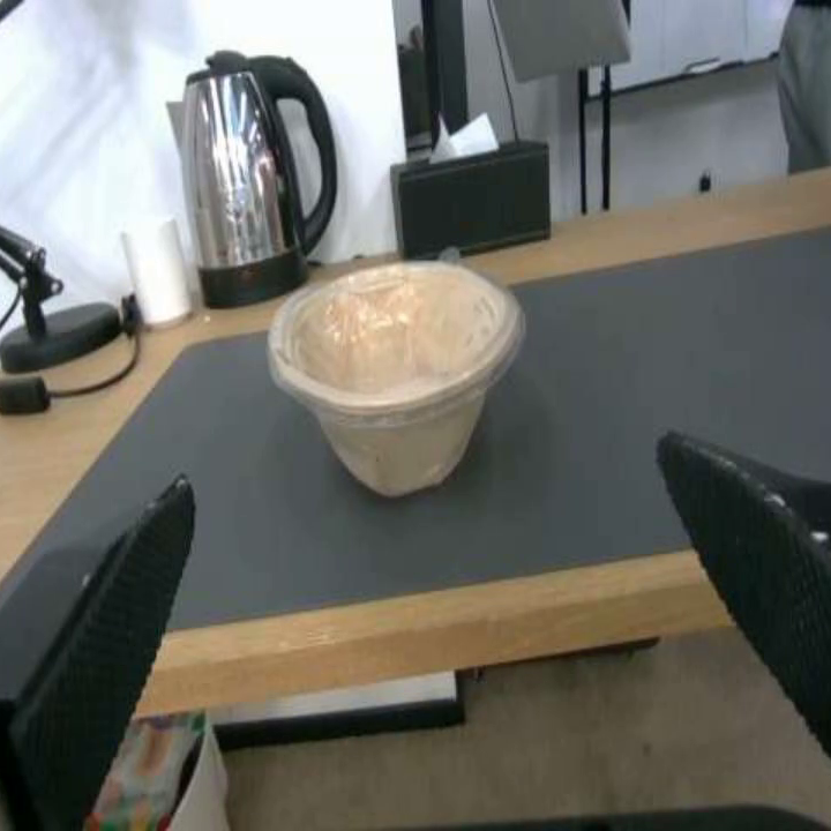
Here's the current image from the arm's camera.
need width of the steel kettle 20.1 cm
Please tell me the depth of the bowl as seen from the camera. 40.4 cm
How far is the steel kettle seen at (255,234) to the whiteboard seen at (678,36)? 243.6 cm
Find the distance between the bowl seen at (394,353) and the black tissue box seen at (474,203). 38.5 cm
Which is nearer to us in this shot, the steel kettle or the whiteboard seen at (678,36)? the steel kettle
What's the end-to-end length of the black tissue box? 20.4 cm
